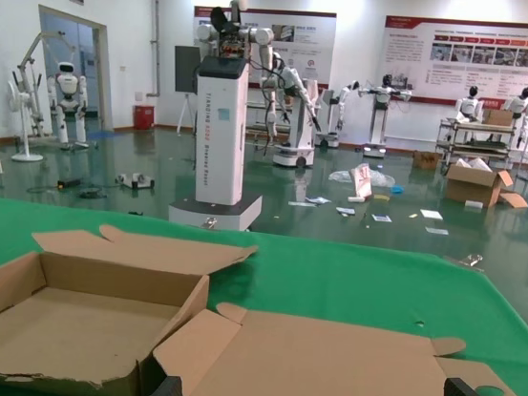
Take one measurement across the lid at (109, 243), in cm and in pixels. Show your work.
Actual size: about 31.0 cm
Edge pixels: (34, 233), (237, 262)
Size in pixels = sqrt((237 - 34)^2 + (262 - 233)^2) = 205 px
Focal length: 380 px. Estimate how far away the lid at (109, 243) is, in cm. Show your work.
Depth = focal length * actual size / size in pixels = 380 * 31.0 / 205 = 57.5 cm
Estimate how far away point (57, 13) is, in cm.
529.9
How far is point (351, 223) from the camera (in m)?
3.416
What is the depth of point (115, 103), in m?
6.326
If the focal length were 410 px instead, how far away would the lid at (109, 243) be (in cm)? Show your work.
Depth = focal length * actual size / size in pixels = 410 * 31.0 / 205 = 62.0 cm
